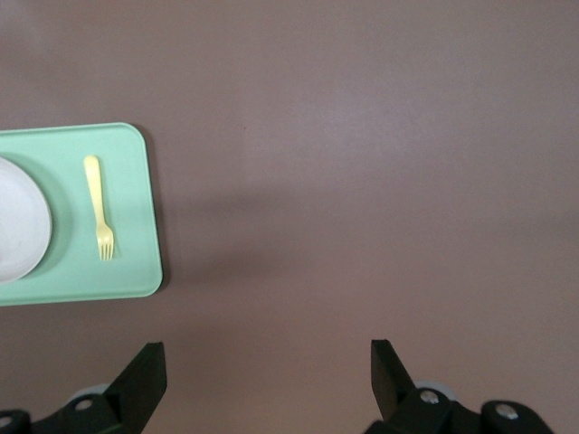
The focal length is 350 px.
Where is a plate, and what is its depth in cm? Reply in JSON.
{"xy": [18, 218], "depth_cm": 53.2}
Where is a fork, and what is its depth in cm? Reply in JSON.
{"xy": [98, 208], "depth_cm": 52.7}
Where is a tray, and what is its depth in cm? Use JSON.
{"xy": [137, 281], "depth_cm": 55.1}
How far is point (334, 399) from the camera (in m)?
0.59
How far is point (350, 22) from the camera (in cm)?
48.4
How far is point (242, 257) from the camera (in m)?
0.55
